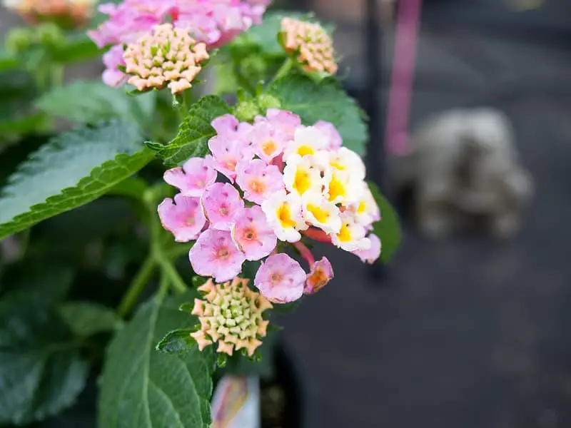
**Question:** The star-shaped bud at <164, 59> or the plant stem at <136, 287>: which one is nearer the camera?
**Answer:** The star-shaped bud.

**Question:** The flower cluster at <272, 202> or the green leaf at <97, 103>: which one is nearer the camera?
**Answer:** The flower cluster.

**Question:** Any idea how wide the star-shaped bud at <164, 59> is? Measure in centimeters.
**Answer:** Roughly 1.5 cm.

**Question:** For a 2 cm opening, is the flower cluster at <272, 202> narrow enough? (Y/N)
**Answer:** N.

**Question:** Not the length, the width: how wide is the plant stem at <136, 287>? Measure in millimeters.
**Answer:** Roughly 3 mm.

